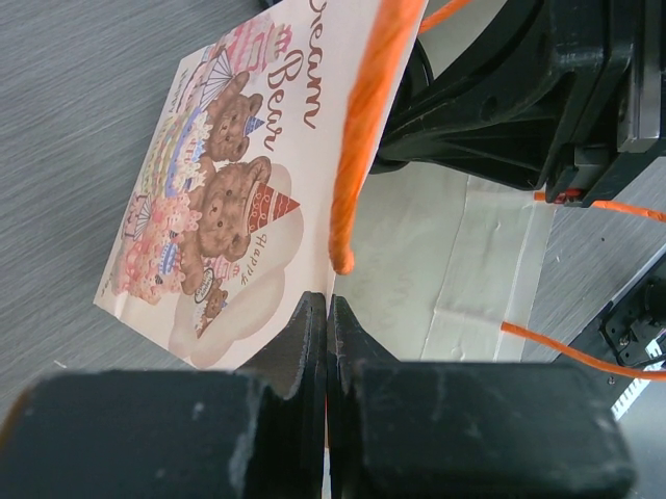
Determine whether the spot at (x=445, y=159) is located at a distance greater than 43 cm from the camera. no
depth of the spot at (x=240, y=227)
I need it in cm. About 20.9 cm from the camera.
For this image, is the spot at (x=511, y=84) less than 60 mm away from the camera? no
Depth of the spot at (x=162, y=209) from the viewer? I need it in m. Looks like 0.273 m.
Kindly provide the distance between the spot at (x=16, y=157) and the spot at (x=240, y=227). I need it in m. They're about 0.267 m apart.
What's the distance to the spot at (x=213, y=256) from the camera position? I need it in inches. About 8.6 in.
